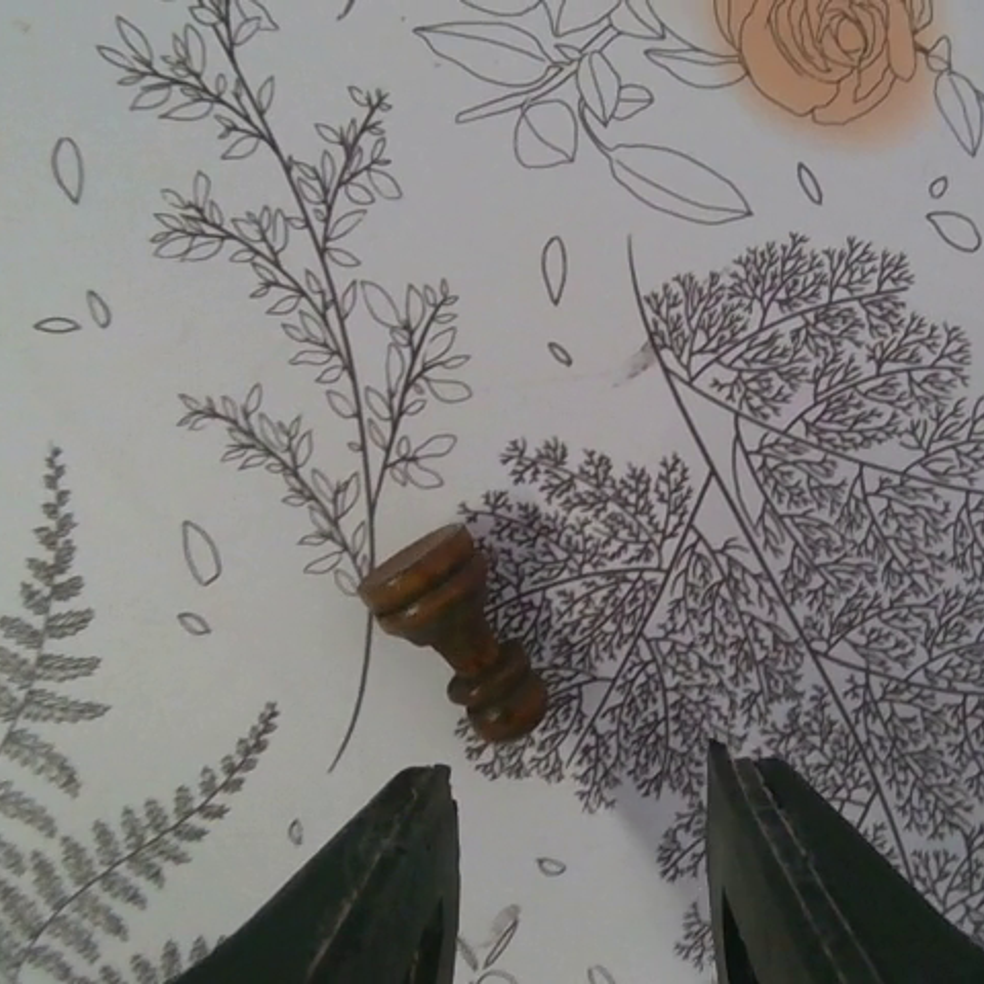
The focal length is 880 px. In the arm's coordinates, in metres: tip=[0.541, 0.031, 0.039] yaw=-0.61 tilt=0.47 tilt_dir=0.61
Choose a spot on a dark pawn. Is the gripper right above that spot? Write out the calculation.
Dark pawn: pixel (419, 589)
Spot straight below the gripper: (572, 745)
Error right in the image ≈ -0.020 m
Error up in the image ≈ 0.022 m
Image right, in the arm's axes = (cos(yaw), sin(yaw)) = (cos(-0.61), sin(-0.61)) = (0.820, -0.573)
Image up, in the arm's axes = (-sin(yaw), cos(yaw)) = (0.573, 0.820)
Move = error right · image right + error up · image up = -0.020 · (0.820, -0.573) + 0.022 · (0.573, 0.820) = (-0.004, 0.029) m
Target = tip + move = (0.541, 0.031) + (-0.004, 0.029) = (0.537, 0.060) m
Distance to move = √((-0.004)² + 0.029²) = 0.029 m
Lined up (within 0.02 m)? 0.029 ≥ 0.02, so no
